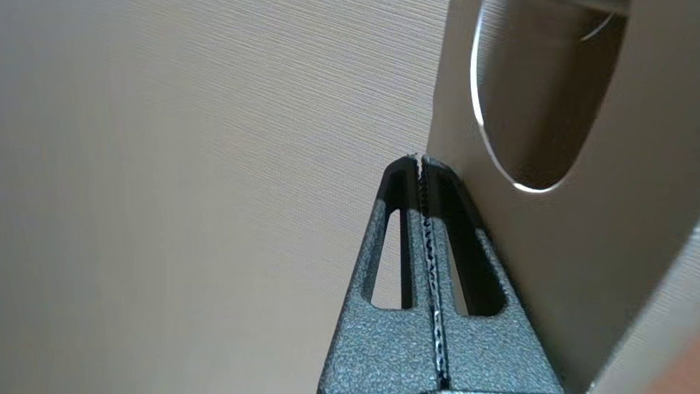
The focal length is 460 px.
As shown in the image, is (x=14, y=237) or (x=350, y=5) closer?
(x=350, y=5)

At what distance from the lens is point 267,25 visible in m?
0.196

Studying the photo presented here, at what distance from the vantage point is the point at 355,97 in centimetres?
20.1

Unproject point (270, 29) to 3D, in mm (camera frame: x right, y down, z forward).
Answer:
(-34, -71, 196)

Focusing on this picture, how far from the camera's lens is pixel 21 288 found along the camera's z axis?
0.479 meters

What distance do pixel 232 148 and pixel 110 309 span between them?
0.260 m

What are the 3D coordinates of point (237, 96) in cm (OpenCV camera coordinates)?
(-4.7, -4.2, 19.5)

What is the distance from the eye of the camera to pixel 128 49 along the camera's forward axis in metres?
0.213

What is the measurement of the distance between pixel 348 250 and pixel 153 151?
11.7 cm

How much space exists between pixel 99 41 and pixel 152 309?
0.675ft

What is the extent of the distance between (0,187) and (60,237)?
0.212 ft

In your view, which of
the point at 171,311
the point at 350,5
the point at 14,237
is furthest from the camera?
the point at 14,237

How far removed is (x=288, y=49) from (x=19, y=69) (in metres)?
0.178

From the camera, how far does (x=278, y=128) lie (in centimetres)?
19.6

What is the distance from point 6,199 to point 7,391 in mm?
610

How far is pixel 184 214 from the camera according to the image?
259mm

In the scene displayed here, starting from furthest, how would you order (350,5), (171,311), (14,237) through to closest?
1. (14,237)
2. (171,311)
3. (350,5)

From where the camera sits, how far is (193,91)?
0.674 feet

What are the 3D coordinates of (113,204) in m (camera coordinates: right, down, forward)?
(-0.148, 0.005, 0.295)

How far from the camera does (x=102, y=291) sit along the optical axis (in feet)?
1.242

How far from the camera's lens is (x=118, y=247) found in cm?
32.3

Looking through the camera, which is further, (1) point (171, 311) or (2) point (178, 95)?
(1) point (171, 311)

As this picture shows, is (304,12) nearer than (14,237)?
Yes
